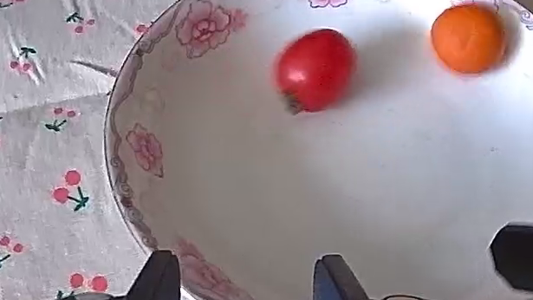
If the robot finishes with the small orange citrus fruit seen at (470, 39) and moves on to the small red tomato-like fruit seen at (315, 68), is its sideways motion in the image to the left or right?
=> Left.
From the camera's view, which side of the small orange citrus fruit seen at (470, 39) should you push, right or left, to slide it toward the small red tomato-like fruit seen at (315, 68)?
=> Right.
